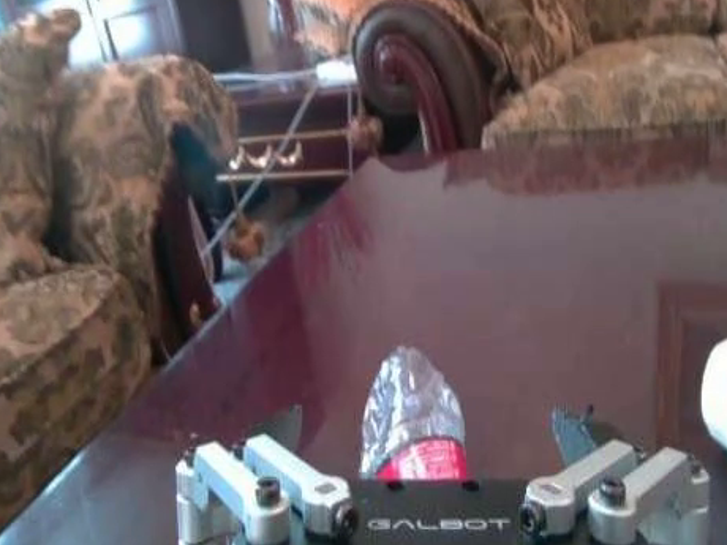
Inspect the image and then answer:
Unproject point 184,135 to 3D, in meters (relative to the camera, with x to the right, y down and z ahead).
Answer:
(-0.329, -0.191, 0.963)

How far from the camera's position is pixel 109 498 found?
0.361 meters

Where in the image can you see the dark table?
(517, 259)

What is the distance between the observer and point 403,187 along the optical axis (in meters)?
0.726

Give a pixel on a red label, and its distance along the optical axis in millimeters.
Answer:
(425, 462), 231 millimeters

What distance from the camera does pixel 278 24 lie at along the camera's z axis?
2.138m

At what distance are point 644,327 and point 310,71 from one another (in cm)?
137.7

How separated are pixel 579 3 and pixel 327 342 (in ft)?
4.578

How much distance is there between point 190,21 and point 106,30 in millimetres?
430

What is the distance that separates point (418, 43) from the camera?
3.899ft

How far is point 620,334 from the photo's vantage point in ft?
1.239

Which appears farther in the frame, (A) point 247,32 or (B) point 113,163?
(A) point 247,32

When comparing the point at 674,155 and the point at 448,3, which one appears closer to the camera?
the point at 674,155

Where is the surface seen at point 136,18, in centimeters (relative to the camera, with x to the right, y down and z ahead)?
(-96.8, -81.8, 223.1)

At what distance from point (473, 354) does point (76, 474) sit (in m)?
0.298

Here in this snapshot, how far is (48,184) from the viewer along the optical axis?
94.9cm

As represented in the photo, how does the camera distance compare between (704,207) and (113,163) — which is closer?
(704,207)

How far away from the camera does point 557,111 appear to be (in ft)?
3.573

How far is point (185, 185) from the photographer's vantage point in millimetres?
996
